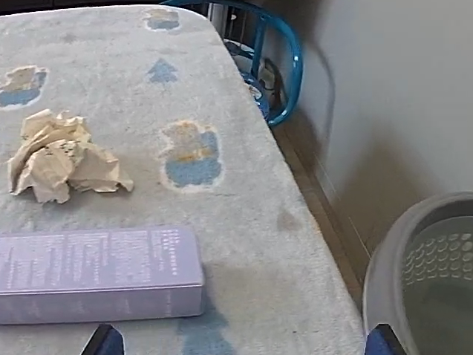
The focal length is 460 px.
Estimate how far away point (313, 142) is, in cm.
105.8
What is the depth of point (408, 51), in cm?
66.8
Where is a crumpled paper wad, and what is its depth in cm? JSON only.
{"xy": [63, 163], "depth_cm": 28.9}
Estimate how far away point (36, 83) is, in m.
0.412
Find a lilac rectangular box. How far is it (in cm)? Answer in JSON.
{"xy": [74, 275], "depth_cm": 22.8}
